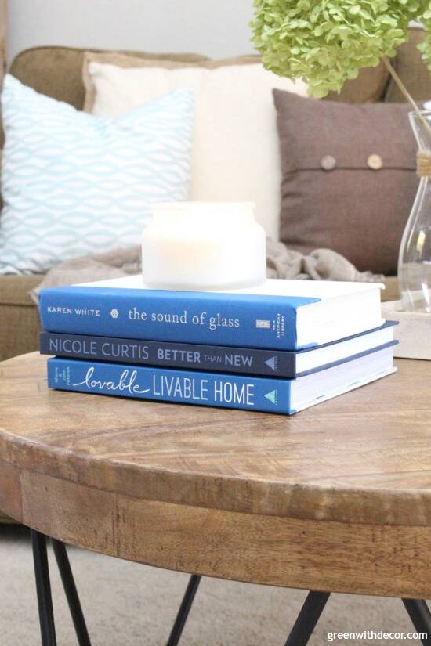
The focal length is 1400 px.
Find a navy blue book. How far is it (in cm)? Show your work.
Location: (215, 352)
Endpoints: (40, 349), (394, 343)
Apparent size = √((394 − 40)² + (349 − 343)²) = 354 px
True size ≈ 30.8 cm
Distance = focal length × true size ÷ apparent size = 1400 × 30.8 ÷ 354 = 121.8 cm
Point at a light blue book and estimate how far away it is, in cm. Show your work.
Location: (217, 382)
Endpoints: (48, 382), (389, 373)
Apparent size = √((389 − 48)² + (382 − 373)²) = 341 px
True size ≈ 29.7 cm
Distance = focal length × true size ÷ apparent size = 1400 × 29.7 ÷ 341 = 121.9 cm
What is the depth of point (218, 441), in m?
1.121
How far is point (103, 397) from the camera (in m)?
1.238
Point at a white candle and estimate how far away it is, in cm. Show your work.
Location: (203, 246)
Endpoints: (142, 247), (264, 246)
Apparent size = √((264 − 142)² + (247 − 246)²) = 122 px
True size ≈ 11.2 cm
Distance = focal length × true size ÷ apparent size = 1400 × 11.2 ÷ 122 = 128.5 cm
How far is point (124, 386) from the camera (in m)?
1.229
